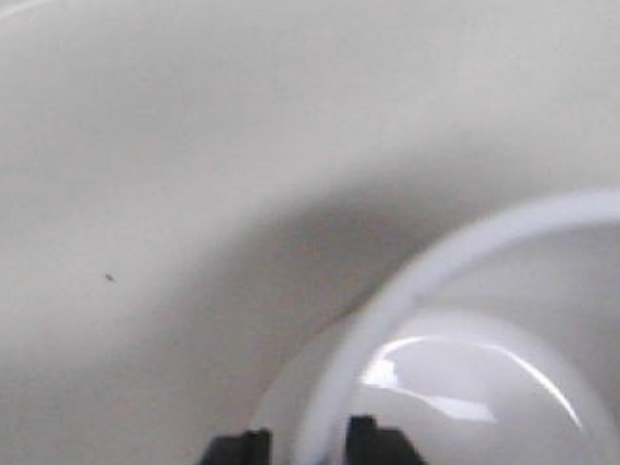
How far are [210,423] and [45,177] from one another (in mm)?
62

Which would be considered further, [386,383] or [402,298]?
[386,383]

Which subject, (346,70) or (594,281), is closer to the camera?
(594,281)

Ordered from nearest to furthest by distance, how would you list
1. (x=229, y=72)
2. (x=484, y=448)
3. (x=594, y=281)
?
(x=594, y=281), (x=484, y=448), (x=229, y=72)

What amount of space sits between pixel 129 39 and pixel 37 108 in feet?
0.084

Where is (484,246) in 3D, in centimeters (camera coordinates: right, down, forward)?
(2.3, 0.2, 12.4)

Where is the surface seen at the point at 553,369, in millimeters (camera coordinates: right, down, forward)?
(49, 28, 190)

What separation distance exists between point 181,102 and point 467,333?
0.262 feet

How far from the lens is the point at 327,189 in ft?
0.687

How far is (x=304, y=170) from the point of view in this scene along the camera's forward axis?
0.688ft

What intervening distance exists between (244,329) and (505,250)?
0.077m

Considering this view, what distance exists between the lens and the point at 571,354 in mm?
185

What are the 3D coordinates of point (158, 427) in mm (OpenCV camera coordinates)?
(-31, 40, 189)

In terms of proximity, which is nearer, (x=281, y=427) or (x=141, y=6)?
(x=281, y=427)

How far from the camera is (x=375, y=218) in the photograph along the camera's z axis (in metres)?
0.210

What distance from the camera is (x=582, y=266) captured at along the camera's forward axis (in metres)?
0.153

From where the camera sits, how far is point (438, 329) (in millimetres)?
191

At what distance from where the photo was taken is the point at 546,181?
8.66 inches

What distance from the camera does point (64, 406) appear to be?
187 millimetres

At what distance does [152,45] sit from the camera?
0.211 meters

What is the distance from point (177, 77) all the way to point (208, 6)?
0.062 ft

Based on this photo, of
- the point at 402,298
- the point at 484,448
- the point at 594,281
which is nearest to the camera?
the point at 402,298

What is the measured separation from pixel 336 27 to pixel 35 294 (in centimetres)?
9.1
